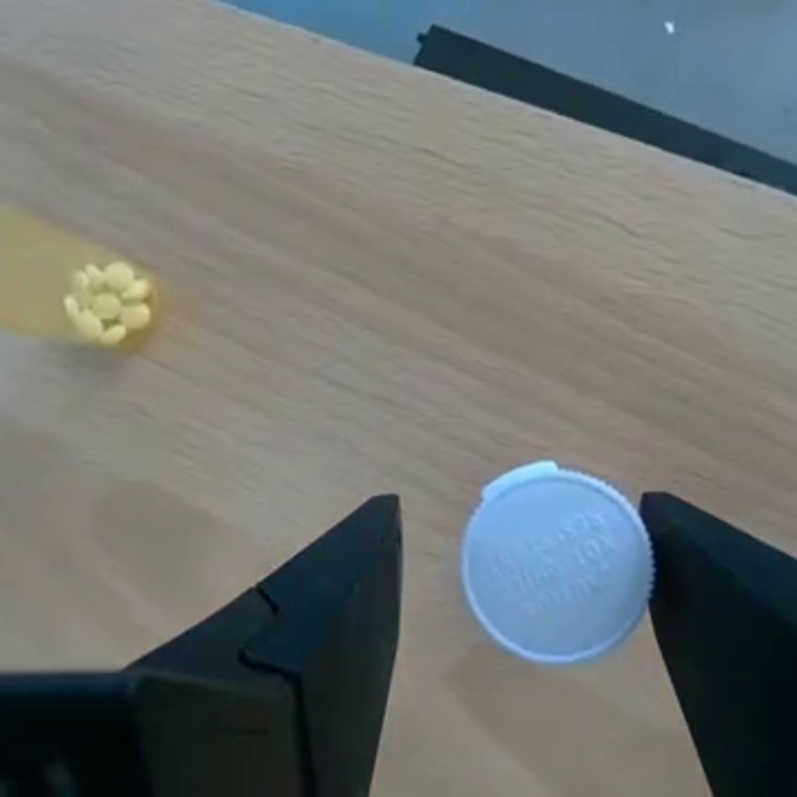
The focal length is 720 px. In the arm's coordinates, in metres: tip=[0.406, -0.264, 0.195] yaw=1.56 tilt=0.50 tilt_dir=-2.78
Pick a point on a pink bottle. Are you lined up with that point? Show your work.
Pink bottle: pixel (561, 563)
Going straight down, the gripper lands at: (534, 521)
Offset right in the image ≈ 0.005 m
Offset up in the image ≈ -0.005 m
Image right, in the arm's axes = (cos(yaw), sin(yaw)) = (cos(1.56), sin(1.56)) = (0.011, 1.000)
Image up, in the arm's axes = (-sin(yaw), cos(yaw)) = (-1.000, 0.011)
Move = offset right × image right + offset up × image up = 0.005 × (0.011, 1.000) + (-0.005) × (-1.000, 0.011) = (0.005, 0.005) m
Goal = tip + move = (0.406, -0.264) + (0.005, 0.005) = (0.411, -0.259) m
Distance to move = √(0.005² + 0.005²) = 0.007 m
Lined up (within 0.02 m)? 0.007 < 0.02, so yes
